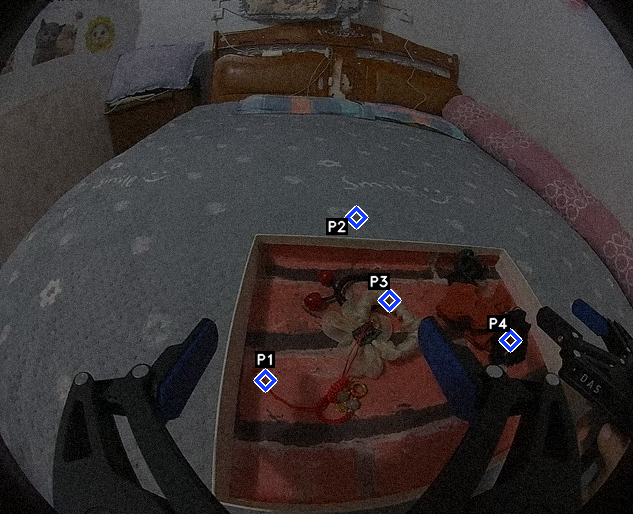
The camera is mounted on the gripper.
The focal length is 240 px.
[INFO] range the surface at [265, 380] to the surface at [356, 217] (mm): 260
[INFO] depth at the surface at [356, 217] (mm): 356
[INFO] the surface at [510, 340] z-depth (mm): 173
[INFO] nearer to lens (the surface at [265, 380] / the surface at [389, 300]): surface at [265, 380]
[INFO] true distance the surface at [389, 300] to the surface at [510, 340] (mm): 138
